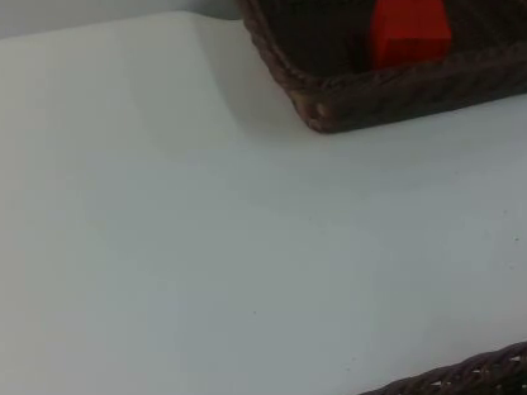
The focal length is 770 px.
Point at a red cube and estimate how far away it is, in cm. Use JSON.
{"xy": [408, 29], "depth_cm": 57.9}
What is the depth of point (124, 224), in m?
0.554
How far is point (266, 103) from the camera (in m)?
0.632
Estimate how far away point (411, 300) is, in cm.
51.5
